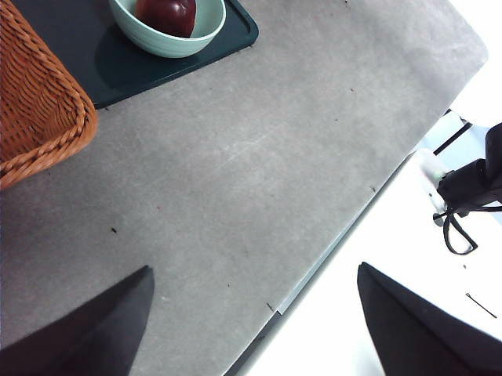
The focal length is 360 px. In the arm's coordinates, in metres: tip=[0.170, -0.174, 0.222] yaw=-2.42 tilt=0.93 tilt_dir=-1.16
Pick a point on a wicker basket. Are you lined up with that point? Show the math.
Wicker basket: pixel (48, 113)
Where the gripper would land, going straight down: (162, 341)
Offset right in the image ≈ -0.117 m
Offset up in the image ≈ 0.158 m
Image right, in the arm's axes = (cos(yaw), sin(yaw)) = (cos(-2.42), sin(-2.42)) = (-0.751, -0.661)
Image up, in the arm's axes = (-sin(yaw), cos(yaw)) = (0.661, -0.751)
Move = offset right × image right + offset up × image up = -0.117 × (-0.751, -0.661) + 0.158 × (0.661, -0.751) = (0.192, -0.041) m
Target = tip + move = (0.170, -0.174) + (0.192, -0.041) = (0.362, -0.215) m
Distance to move = √(0.192² + (-0.041)²) = 0.196 m
Lined up (within 0.02 m)? 0.196 ≥ 0.02, so no
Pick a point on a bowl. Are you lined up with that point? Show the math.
Bowl: pixel (162, 45)
Where the gripper would land, going straight down: (162, 341)
Offset right in the image ≈ -0.042 m
Offset up in the image ≈ 0.266 m
Image right, in the arm's axes = (cos(yaw), sin(yaw)) = (cos(-2.42), sin(-2.42)) = (-0.751, -0.661)
Image up, in the arm's axes = (-sin(yaw), cos(yaw)) = (0.661, -0.751)
Move = offset right × image right + offset up × image up = -0.042 × (-0.751, -0.661) + 0.266 × (0.661, -0.751) = (0.207, -0.172) m
Target = tip + move = (0.170, -0.174) + (0.207, -0.172) = (0.377, -0.346) m
Distance to move = √(0.207² + (-0.172)²) = 0.269 m
Lined up (within 0.02 m)? 0.269 ≥ 0.02, so no
